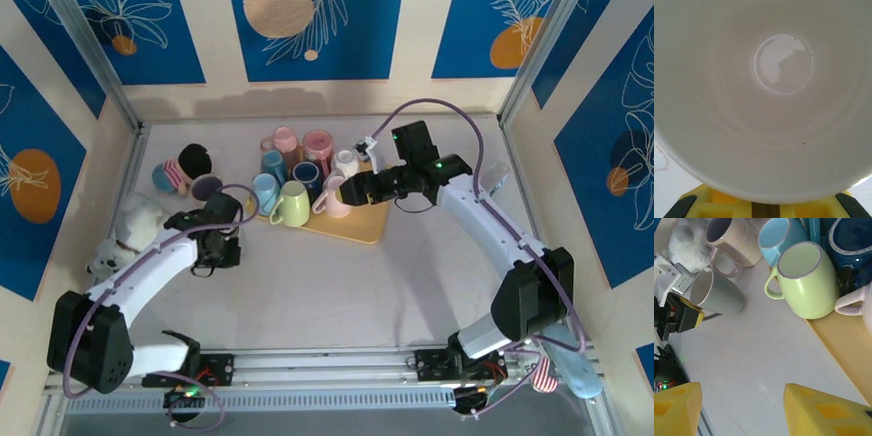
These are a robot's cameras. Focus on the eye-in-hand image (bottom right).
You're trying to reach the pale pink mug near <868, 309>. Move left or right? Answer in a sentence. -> In the photo, the pale pink mug near <868, 309> is found to the right of the gripper.
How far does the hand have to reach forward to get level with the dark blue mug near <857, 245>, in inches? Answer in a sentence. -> For the fingertips to be even with the dark blue mug near <857, 245>, the arm must advance 6.4 in.
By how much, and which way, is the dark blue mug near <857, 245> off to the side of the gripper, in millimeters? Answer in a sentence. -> I need to move sideways to line up with the dark blue mug near <857, 245>, and the move is 136 mm right.
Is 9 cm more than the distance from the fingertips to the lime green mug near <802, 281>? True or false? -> false
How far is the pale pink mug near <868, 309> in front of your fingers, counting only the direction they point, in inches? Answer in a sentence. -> The forward offset of the pale pink mug near <868, 309> from the gripper's fingertips along the tool axis is 4.1 in.
